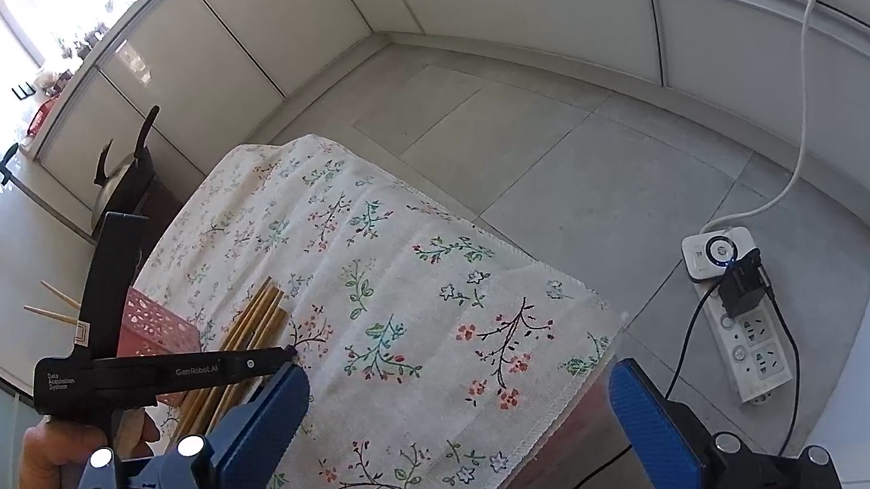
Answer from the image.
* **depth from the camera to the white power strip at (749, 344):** 31 centimeters
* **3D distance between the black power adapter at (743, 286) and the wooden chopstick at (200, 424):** 52 centimeters
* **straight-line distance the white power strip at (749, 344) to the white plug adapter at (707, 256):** 11 centimeters
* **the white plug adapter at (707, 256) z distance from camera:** 37 centimeters
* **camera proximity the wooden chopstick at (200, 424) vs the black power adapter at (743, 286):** the wooden chopstick
